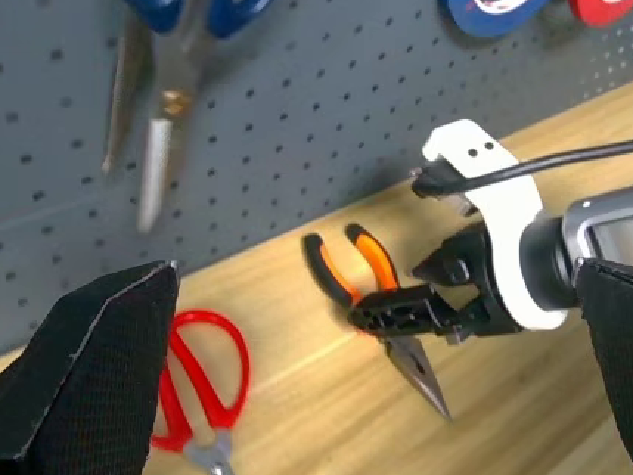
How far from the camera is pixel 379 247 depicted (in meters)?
0.41

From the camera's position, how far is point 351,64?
382 mm

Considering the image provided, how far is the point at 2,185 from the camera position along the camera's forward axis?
29.1 cm

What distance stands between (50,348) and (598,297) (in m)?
0.09

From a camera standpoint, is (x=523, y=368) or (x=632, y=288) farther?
(x=523, y=368)

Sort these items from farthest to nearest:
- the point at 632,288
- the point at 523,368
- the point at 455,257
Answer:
1. the point at 523,368
2. the point at 455,257
3. the point at 632,288

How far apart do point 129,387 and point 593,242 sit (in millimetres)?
242

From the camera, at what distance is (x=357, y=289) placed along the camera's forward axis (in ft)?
1.37

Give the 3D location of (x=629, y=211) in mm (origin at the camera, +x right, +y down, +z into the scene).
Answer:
(139, -11, 253)

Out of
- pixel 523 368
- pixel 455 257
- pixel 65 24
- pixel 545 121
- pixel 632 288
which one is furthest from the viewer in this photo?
pixel 545 121

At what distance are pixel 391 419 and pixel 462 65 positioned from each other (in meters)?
0.27

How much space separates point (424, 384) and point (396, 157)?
0.20 metres

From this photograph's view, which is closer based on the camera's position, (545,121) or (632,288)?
(632,288)

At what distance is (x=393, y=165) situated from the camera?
0.49 m

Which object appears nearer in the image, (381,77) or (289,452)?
(289,452)

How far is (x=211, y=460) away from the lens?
12.76 inches

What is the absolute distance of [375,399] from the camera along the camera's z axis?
0.36 metres

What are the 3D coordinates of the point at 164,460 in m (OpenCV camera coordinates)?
(-0.085, 0.125, 0.325)

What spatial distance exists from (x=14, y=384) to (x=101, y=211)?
301mm

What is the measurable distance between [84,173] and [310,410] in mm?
190

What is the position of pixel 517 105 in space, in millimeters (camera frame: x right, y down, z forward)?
(189, -125, 541)

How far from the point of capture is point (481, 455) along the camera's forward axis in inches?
13.64

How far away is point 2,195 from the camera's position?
0.969 feet
